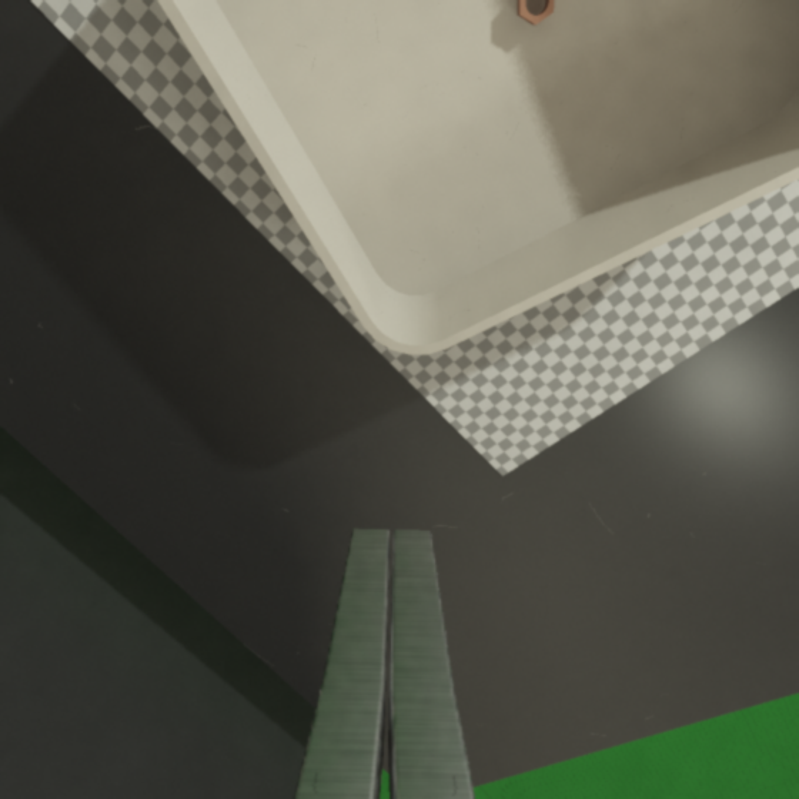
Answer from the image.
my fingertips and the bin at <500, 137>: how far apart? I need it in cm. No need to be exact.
I estimate 28 cm.
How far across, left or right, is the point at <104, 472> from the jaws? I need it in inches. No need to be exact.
About 9 in to the left, I think.
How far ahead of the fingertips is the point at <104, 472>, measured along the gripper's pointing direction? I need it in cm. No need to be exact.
27 cm or so.
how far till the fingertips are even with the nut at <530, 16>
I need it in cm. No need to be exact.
26 cm along the approach axis.
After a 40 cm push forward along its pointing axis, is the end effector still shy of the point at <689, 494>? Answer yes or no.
No
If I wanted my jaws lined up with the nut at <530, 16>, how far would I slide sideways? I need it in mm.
I'd say 62 mm to the right.
